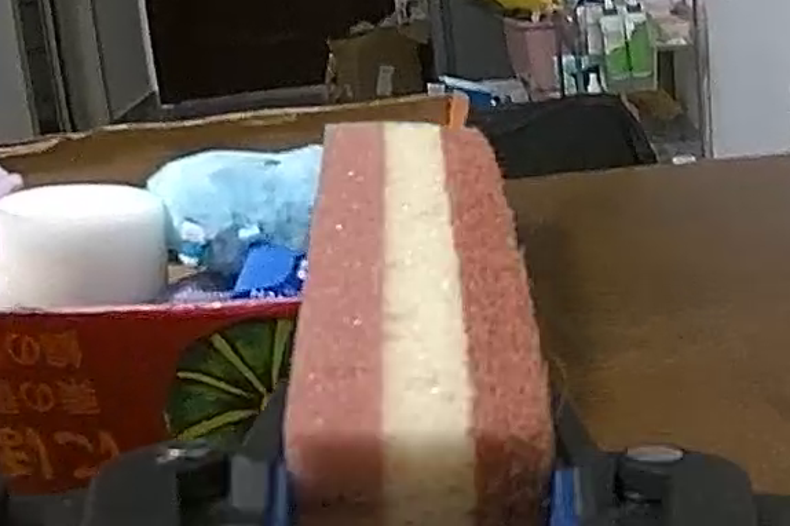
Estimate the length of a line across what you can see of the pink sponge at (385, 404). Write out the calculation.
Real size ≈ 2.8 cm
Edges: (288, 404), (549, 404)
Apparent size = 549 − 288 = 261 px
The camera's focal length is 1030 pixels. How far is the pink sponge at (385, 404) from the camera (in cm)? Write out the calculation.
Distance from the camera = focal length × real size ÷ apparent size = 1030 × 2.8 ÷ 261 = 11.0 cm
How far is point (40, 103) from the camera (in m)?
3.669
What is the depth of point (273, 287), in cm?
30.2
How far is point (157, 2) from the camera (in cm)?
479.3
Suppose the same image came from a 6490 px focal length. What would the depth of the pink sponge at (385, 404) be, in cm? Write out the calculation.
Distance from the camera = focal length × real size ÷ apparent size = 6490 × 2.8 ÷ 261 = 69.6 cm
